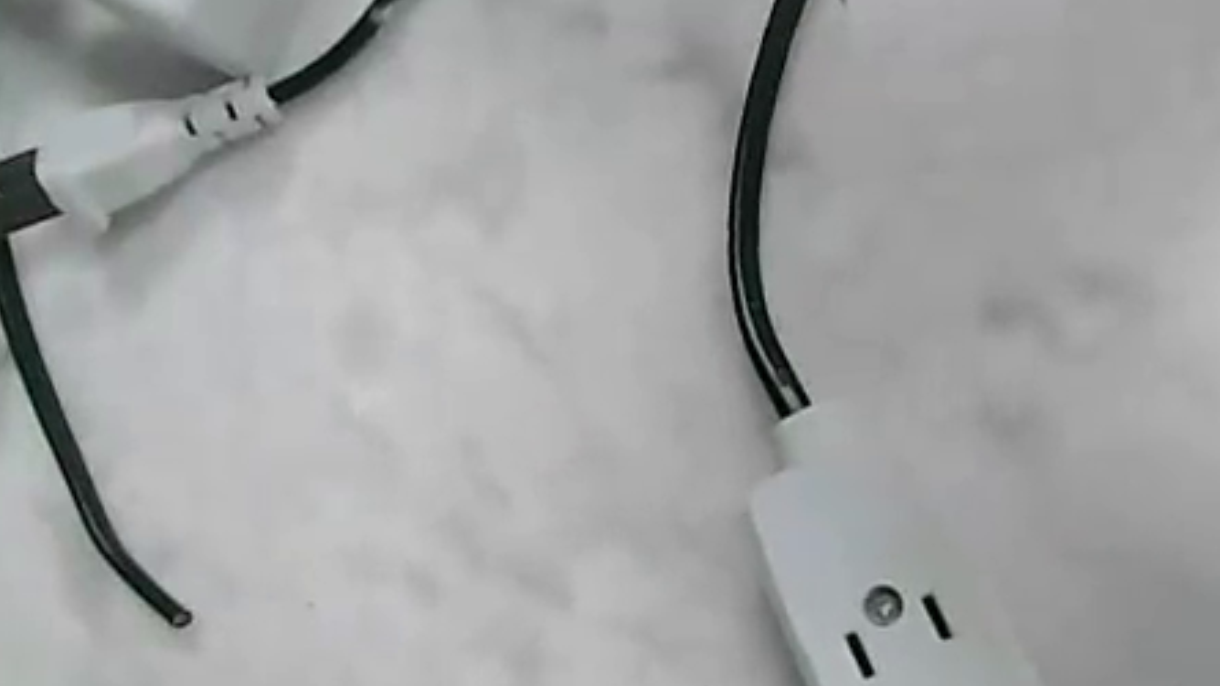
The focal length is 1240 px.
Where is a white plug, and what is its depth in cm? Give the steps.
Position in the image: (925, 681)
Edge pixels: (788, 636), (952, 554)
Size in the image = √((952 - 788)² + (636 - 554)²) = 183 px
Physical size ≈ 2.8 cm
Distance = focal length · physical size / size in the image = 1240 · 2.8 / 183 = 19.0 cm
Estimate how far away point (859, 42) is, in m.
0.199
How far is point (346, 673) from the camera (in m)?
0.211
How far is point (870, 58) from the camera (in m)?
0.198
